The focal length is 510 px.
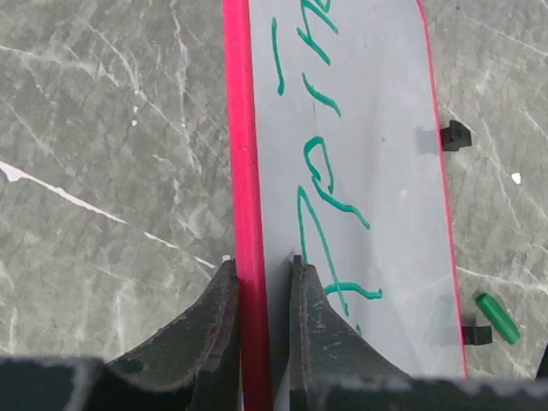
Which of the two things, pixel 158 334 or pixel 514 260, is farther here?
pixel 514 260

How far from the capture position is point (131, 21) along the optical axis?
0.39 metres

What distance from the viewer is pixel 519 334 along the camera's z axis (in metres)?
0.37

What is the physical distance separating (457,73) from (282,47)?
0.30 meters

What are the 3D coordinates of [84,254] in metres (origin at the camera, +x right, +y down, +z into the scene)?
(-0.131, 0.034, 0.356)

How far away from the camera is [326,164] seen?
0.17 meters

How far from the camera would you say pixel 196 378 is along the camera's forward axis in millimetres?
70

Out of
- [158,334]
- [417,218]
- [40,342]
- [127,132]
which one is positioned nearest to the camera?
[158,334]

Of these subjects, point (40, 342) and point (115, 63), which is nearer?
point (40, 342)

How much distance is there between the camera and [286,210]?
14.4 cm

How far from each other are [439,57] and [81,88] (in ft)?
0.93

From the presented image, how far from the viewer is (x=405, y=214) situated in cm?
26.0

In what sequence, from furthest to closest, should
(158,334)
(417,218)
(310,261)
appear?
1. (417,218)
2. (310,261)
3. (158,334)

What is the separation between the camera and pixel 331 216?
0.17m

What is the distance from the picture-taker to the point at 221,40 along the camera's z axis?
0.40 metres

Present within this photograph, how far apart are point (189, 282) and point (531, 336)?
26.6cm

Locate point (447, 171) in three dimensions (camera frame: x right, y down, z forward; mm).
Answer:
(139, -27, 398)

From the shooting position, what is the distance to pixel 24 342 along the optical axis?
13.46 inches

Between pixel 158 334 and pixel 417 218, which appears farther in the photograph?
pixel 417 218

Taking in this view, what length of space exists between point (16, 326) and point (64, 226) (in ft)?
0.24

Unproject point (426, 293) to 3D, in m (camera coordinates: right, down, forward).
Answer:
(0.085, 0.049, 0.277)

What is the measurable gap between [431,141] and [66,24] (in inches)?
11.12

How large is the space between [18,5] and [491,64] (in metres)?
0.38
